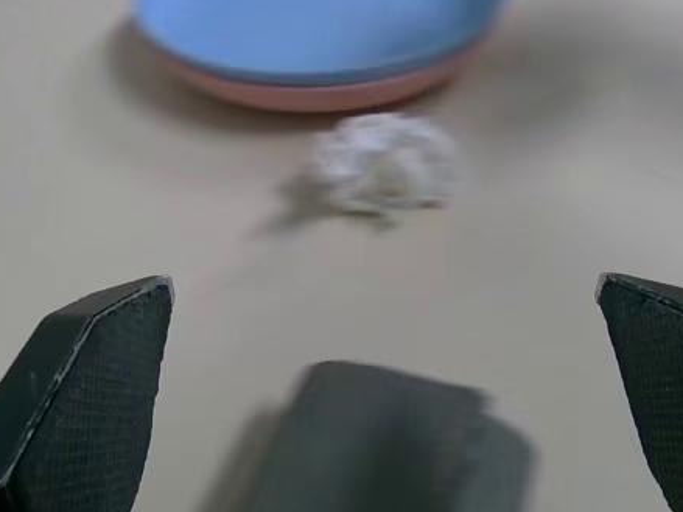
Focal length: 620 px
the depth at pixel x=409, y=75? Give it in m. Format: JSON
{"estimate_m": 0.268}
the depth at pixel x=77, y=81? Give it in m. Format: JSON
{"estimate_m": 0.317}
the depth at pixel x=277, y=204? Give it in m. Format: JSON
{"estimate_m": 0.250}
